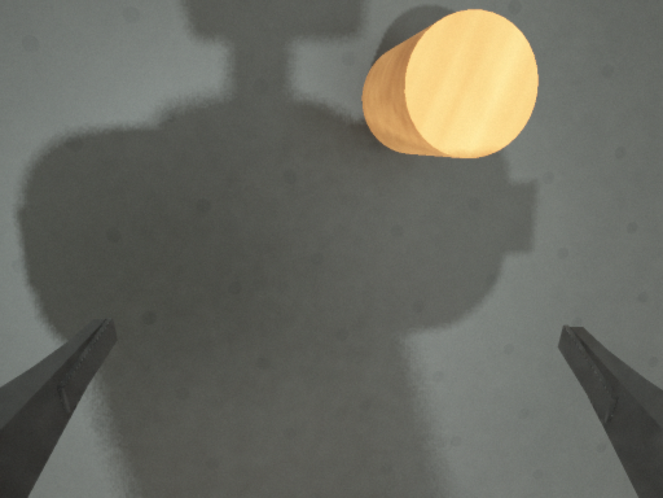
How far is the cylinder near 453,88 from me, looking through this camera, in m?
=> 0.103m
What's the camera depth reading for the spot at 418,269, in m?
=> 0.149m
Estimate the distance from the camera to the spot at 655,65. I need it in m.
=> 0.149m
